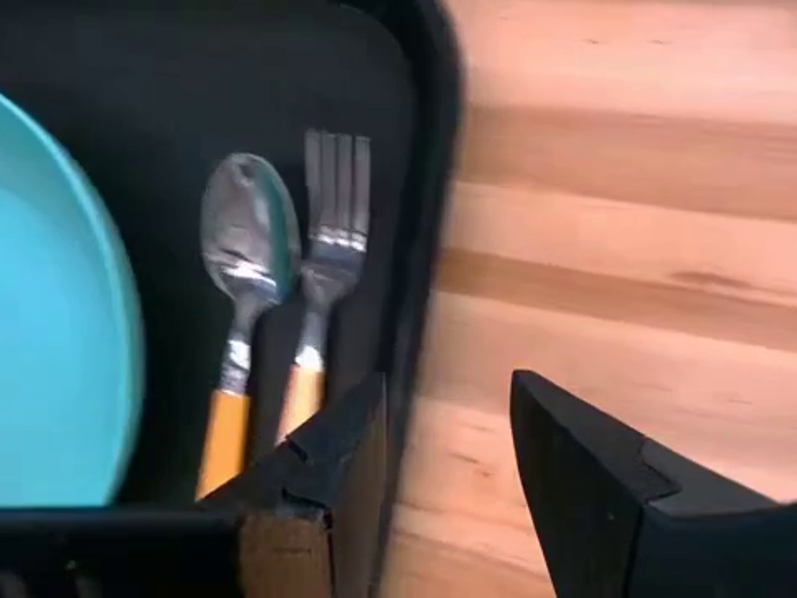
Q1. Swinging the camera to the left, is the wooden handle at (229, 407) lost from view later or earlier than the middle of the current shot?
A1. Later.

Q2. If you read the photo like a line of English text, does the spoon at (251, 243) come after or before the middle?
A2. Before.

